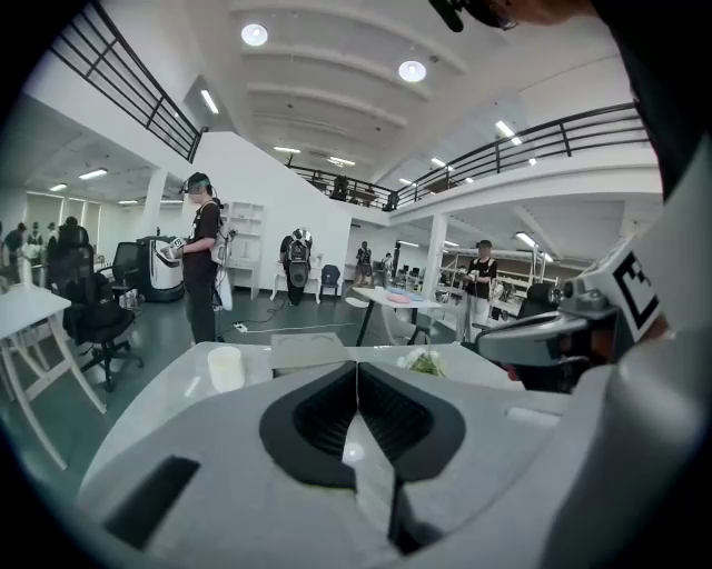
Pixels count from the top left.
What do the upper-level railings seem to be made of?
Dark painted metal

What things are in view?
Gripper, tables, chairs, people, railings, ceiling lights

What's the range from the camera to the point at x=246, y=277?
3.4m

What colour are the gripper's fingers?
The gripper's fingers are black.

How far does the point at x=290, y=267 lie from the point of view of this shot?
2.9m

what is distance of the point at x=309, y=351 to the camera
0.5m

